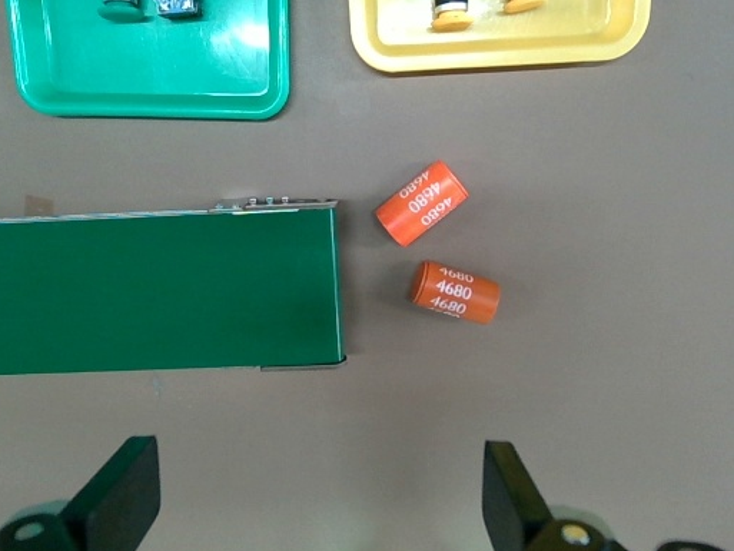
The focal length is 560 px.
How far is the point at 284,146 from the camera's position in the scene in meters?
0.540

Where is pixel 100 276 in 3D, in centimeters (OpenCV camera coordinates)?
(-24.5, 0.1, 50.6)

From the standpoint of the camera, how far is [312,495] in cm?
65.3

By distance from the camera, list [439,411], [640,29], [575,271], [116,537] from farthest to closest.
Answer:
[439,411] > [575,271] > [640,29] > [116,537]

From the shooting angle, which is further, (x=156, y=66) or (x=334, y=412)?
(x=334, y=412)

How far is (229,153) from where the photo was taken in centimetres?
54.2

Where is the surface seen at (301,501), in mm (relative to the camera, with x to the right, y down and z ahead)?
(-77, 264, 656)

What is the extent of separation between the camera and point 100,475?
0.418 ft

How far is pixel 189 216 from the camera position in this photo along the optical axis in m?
0.492

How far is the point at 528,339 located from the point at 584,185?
6.74 inches

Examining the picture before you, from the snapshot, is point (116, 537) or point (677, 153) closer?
point (116, 537)

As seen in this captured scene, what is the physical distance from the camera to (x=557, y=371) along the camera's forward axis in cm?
60.6

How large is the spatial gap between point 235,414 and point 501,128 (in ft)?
1.370

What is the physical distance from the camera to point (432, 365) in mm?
605

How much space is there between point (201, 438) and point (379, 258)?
0.293 meters

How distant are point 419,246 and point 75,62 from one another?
0.380 m

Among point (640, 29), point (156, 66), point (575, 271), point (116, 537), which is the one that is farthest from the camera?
point (575, 271)

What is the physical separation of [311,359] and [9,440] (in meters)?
0.387

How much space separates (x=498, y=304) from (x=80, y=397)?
0.472 metres

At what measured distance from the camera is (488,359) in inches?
23.73

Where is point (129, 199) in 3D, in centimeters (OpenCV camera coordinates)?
(-24.1, -7.7, 55.5)

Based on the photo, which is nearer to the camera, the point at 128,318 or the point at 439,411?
the point at 128,318

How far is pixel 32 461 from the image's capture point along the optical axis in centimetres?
64.3
